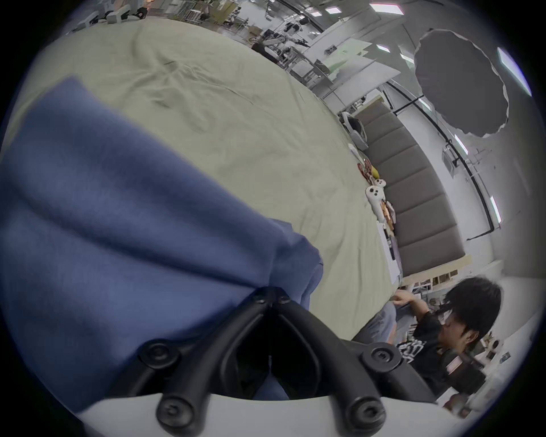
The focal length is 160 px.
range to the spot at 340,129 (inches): 27.5
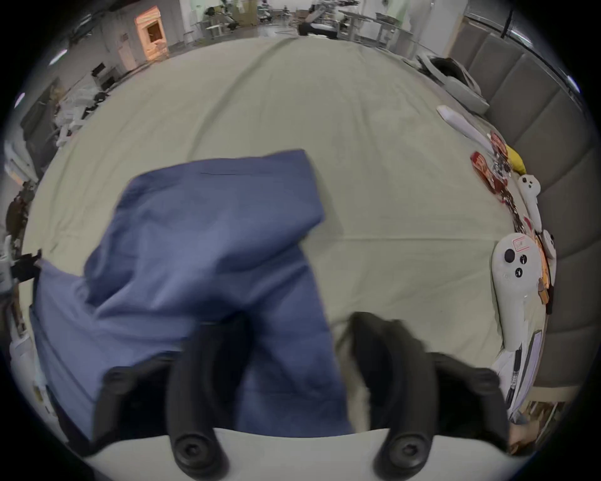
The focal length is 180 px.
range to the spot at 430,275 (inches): 4.2
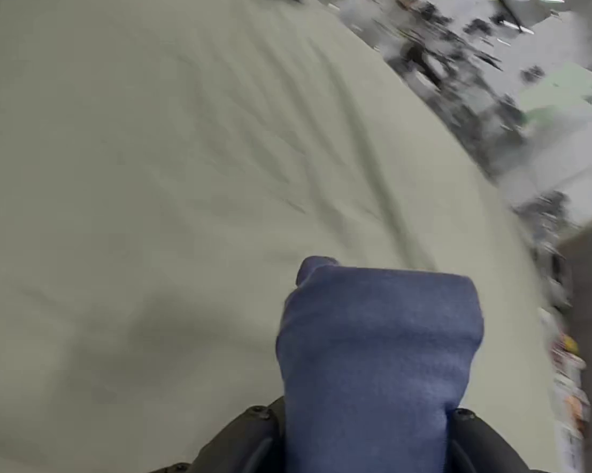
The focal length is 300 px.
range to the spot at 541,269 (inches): 37.0
